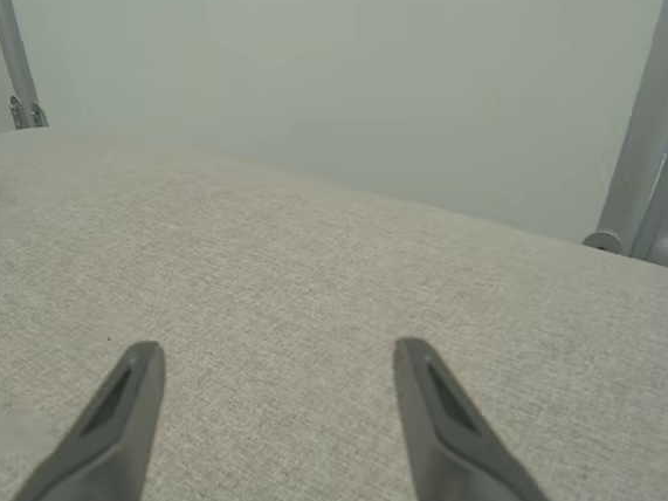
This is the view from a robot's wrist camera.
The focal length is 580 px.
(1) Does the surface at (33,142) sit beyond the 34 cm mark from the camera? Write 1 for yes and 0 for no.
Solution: 1
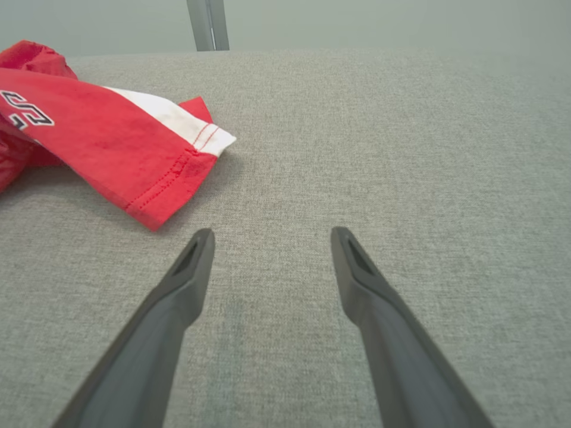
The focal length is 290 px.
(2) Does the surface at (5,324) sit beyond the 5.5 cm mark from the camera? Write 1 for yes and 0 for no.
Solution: 1
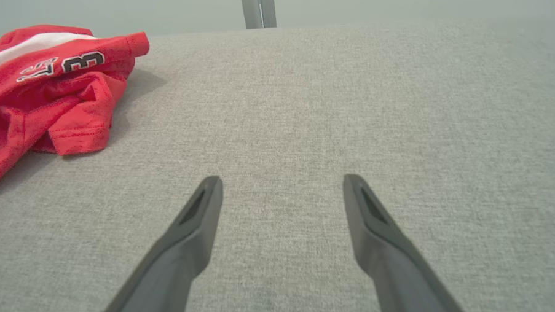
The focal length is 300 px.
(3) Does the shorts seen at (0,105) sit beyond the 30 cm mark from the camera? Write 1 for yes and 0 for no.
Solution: 0
